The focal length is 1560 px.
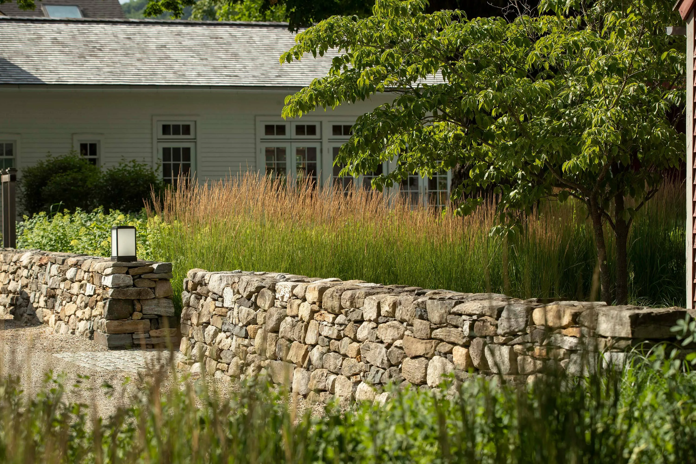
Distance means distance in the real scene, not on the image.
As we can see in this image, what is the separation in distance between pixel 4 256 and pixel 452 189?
7578 millimetres

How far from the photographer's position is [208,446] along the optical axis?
4.74m

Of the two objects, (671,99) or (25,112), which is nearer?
(671,99)

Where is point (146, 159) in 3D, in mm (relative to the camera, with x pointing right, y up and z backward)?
(-3775, 1358, -29172)

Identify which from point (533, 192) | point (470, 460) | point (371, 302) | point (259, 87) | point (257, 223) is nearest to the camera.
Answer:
point (470, 460)

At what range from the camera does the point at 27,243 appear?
71.5 feet

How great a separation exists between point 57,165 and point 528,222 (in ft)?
53.4

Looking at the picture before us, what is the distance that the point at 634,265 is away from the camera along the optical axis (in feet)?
42.7

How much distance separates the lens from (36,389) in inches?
410

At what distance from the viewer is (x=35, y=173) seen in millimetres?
27016

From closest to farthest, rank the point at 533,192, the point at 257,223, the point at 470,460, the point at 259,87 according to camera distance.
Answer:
1. the point at 470,460
2. the point at 533,192
3. the point at 257,223
4. the point at 259,87

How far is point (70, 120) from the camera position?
94.0 ft

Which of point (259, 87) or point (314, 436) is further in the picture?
point (259, 87)

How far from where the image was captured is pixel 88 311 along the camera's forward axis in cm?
1495

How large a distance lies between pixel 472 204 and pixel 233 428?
22.8ft

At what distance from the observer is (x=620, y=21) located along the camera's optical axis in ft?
36.4

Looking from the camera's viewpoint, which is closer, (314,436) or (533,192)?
(314,436)

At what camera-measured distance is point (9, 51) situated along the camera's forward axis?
29234 millimetres

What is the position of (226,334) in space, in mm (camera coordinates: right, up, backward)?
(-931, -787, -11961)

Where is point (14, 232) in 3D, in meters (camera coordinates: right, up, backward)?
(-4.42, -0.01, -20.69)

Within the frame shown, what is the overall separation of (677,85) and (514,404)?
25.9 feet

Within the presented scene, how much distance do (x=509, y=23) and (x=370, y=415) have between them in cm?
688

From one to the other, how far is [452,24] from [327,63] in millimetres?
20123
